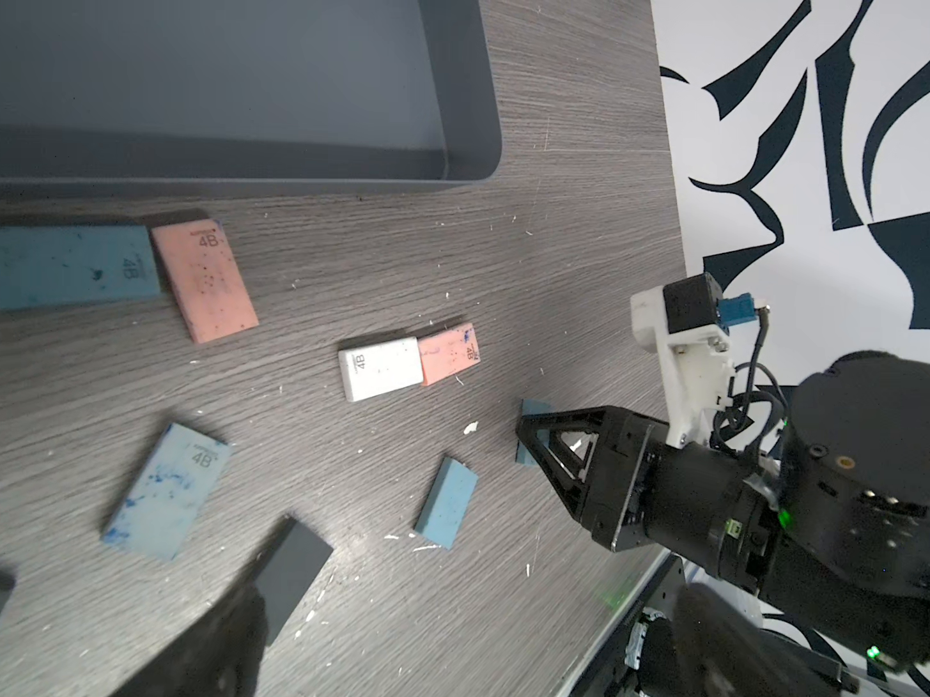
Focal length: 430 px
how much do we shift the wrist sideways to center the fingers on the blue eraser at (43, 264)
left 5.5 inches
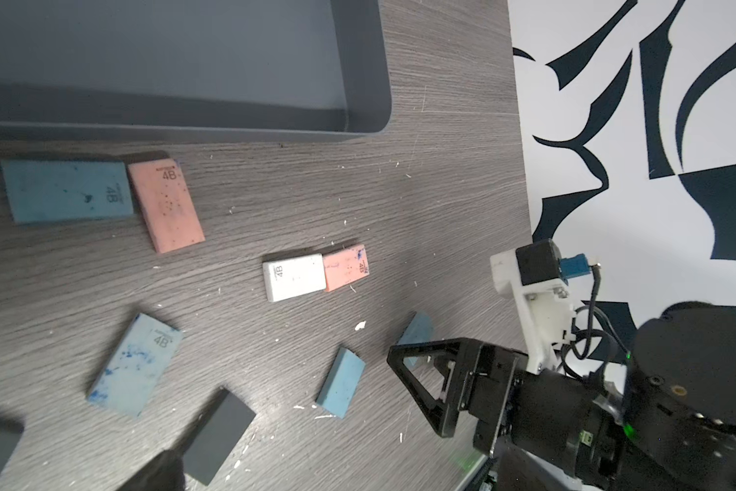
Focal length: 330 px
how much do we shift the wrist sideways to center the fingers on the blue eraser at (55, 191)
left 4.9 inches
